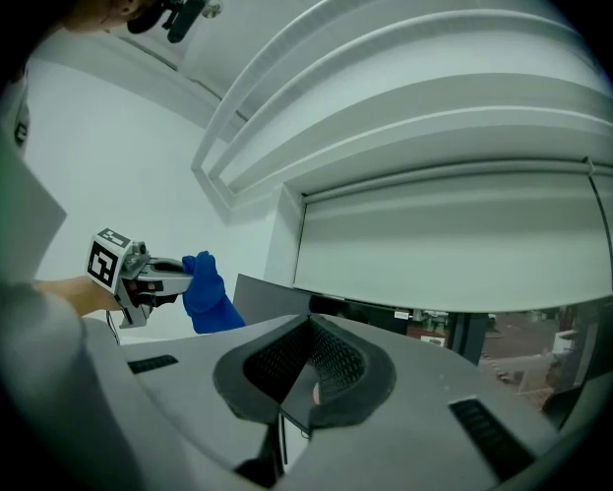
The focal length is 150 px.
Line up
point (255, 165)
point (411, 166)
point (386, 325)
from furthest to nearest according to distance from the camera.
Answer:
point (255, 165), point (411, 166), point (386, 325)

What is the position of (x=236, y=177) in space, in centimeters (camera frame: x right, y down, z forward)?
(-64.0, -61.8, 122.1)

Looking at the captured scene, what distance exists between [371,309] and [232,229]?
133.2cm

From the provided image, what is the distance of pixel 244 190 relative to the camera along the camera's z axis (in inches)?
52.64

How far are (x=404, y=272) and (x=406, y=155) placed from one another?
0.505 metres

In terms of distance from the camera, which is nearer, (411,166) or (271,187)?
(411,166)

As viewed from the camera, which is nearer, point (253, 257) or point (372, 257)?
point (372, 257)

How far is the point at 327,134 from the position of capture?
0.698 m

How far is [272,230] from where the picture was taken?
2.748 feet

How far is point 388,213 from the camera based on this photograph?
64.8 cm

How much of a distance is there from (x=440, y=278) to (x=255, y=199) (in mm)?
1248

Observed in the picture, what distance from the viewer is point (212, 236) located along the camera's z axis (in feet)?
4.112

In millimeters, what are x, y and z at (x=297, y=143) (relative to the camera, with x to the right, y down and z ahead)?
(-56, -619, 795)

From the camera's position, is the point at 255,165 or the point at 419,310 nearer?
the point at 419,310

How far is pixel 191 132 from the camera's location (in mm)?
1054

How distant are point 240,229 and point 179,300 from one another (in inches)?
30.39

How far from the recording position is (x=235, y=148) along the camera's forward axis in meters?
0.883

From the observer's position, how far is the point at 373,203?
0.710 meters

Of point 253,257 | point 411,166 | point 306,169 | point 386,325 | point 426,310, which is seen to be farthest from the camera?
point 253,257

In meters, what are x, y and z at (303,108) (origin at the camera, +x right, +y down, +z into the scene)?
(-0.021, -0.813, 0.698)

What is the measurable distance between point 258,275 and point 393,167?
0.907m

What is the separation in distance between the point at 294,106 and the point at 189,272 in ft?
3.362

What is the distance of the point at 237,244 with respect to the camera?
113.5cm
